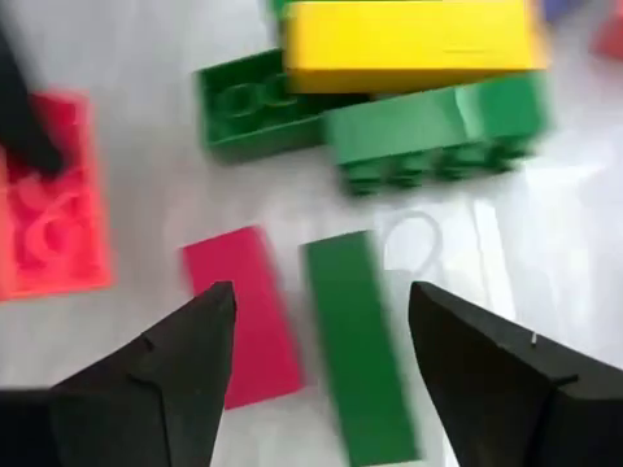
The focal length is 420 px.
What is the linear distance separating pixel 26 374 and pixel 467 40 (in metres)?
0.212

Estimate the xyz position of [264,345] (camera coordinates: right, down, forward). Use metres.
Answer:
(-0.017, 0.040, 0.147)

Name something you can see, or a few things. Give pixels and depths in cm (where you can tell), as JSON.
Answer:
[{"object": "long green block", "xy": [361, 344], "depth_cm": 14.1}, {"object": "long red block", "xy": [244, 311]}]

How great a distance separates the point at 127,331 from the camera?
16.7cm

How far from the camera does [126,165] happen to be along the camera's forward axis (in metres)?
0.181

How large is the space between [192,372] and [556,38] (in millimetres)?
174

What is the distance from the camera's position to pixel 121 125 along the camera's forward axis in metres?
0.185

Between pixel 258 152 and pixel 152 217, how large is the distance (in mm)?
54

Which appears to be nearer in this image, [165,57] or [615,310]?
[615,310]

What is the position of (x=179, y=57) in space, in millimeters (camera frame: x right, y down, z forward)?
(-61, -81, 187)

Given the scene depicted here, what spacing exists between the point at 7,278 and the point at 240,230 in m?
0.075

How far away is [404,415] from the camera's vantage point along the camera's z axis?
0.443ft

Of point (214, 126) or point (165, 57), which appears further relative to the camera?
point (165, 57)

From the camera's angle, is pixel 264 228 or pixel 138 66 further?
pixel 138 66

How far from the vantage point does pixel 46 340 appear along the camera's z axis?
0.561ft

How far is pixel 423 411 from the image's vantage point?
0.146 m

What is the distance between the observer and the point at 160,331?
7.4cm

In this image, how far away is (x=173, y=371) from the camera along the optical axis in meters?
0.064
